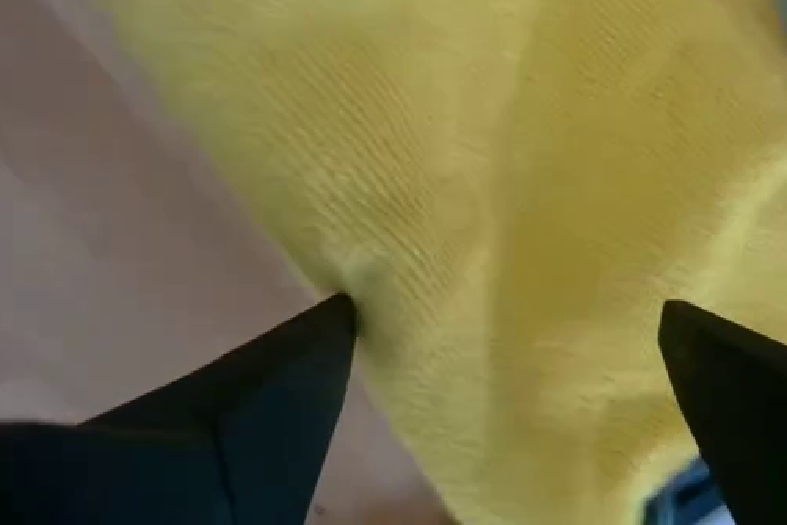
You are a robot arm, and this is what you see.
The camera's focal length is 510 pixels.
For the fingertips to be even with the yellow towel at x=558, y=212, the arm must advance 4.0 cm.
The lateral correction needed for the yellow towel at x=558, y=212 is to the right.
